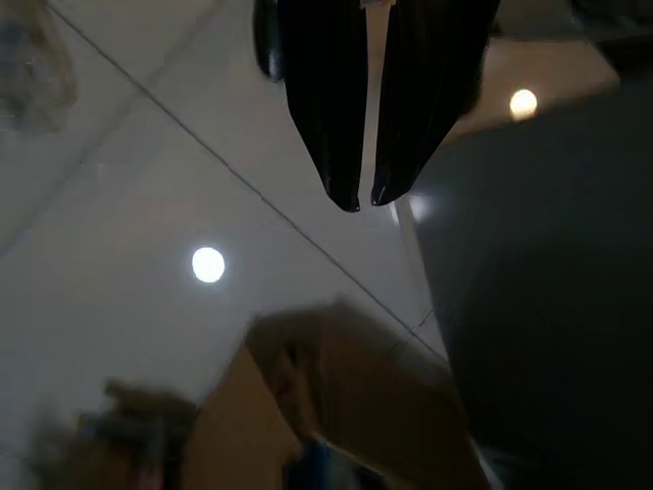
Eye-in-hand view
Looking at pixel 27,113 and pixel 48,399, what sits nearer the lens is pixel 27,113.
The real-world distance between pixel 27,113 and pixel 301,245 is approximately forty-seven centimetres.
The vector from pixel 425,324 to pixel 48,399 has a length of seventy-four centimetres.
